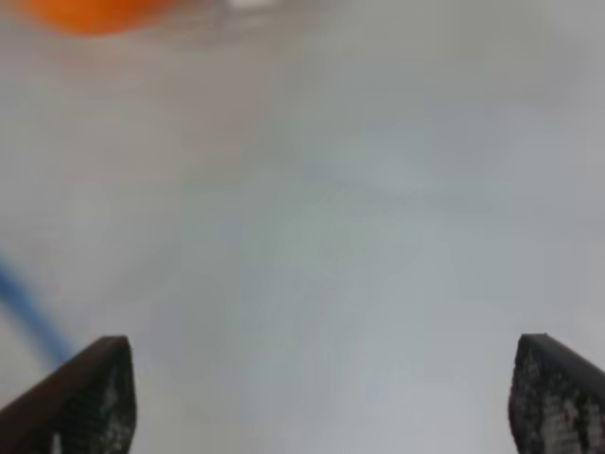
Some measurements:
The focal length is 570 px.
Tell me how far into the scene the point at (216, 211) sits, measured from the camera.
0.249 m
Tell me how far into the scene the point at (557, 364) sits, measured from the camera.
0.100 m
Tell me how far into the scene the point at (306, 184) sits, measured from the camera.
0.230 m
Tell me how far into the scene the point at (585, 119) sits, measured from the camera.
0.185 m
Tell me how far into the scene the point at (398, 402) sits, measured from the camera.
0.241 m
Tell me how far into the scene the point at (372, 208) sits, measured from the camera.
0.222 m
